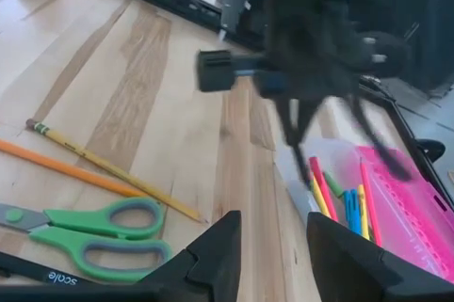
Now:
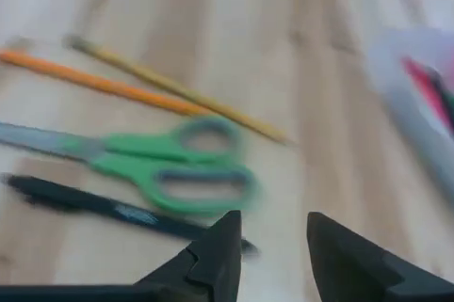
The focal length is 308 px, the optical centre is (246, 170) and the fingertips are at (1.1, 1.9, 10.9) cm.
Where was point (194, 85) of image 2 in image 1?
[130, 169]
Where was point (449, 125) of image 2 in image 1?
[334, 213]
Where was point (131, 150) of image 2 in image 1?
[68, 223]
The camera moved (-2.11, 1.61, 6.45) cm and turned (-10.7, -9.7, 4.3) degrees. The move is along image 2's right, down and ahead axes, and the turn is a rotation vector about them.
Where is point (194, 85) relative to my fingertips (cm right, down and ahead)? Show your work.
In image 1: (130, 169)
Lens distortion: small
Without the rotation = (130, 169) rotated by (10.7, 9.7, -4.3) degrees = (183, 119)
Parallax in y = 119 - 85 = 34 px
Pixels from centre = 119 - 170 = -51 px
Depth = (focal length · move down - pixels from centre · move ahead) / parallax = (308 · 1.61 - (-51) · 6.45) / 34 = (495.88 - (-328.95)) / 34 = 824.83 / 34 = 24.3 cm
Right of the camera = (x - centre x) · depth / focal length = (194 - 246) · 24.3 / 308 = -4.1 cm
Down from the camera = (y - centre y) · depth / focal length = (85 - 170) · 24.3 / 308 = -6.7 cm
Offset = (right, down, depth) - fingertips = (-4.1, -6.7, 24.3) - (1.1, 1.9, 10.9) = (-5.2, -8.6, 13.4) cm
Between the fingers? no
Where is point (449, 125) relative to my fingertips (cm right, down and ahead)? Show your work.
In image 1: (334, 213)
Lens distortion: small
Without the rotation = (334, 213) rotated by (10.7, 9.7, -4.3) degrees = (394, 147)
Parallax in x = 394 - 449 = -55 px
Pixels from centre = 394 - 246 = 148 px
Depth = (focal length · move right - pixels from centre · move ahead) / parallax = (308 · (-2.11) - 148 · 6.45) / (-55) = (-649.88 - 954.6) / (-55) = -1604.48 / (-55) = 29.2 cm
Right of the camera ≈ 19.6 cm
Down from the camera ≈ -4.3 cm
Offset = (right, down, depth) - fingertips = (19.6, -4.3, 29.2) - (1.1, 1.9, 10.9) = (18.5, -6.2, 18.3) cm
Between the fingers? no
